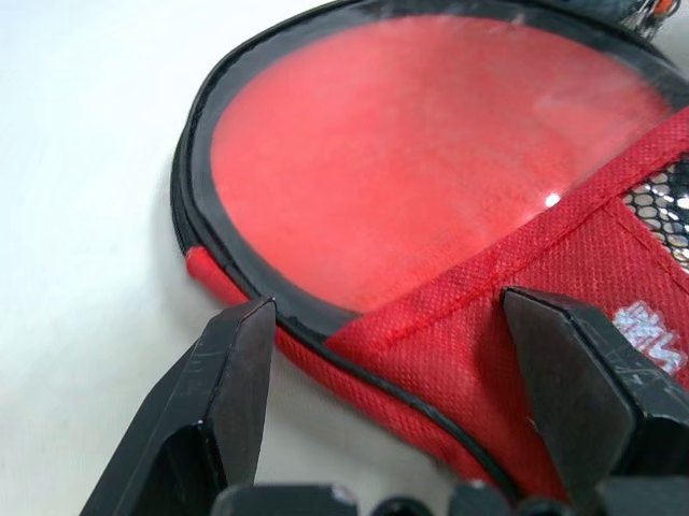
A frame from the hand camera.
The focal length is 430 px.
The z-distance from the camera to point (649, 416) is 5.9 centimeters.
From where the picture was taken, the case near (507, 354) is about 10.1 centimeters away.
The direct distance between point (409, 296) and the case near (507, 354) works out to 2.7 centimeters.
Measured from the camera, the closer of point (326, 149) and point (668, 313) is point (668, 313).
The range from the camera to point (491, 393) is 9.1 centimeters.
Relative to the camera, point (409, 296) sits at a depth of 10.8 centimeters.
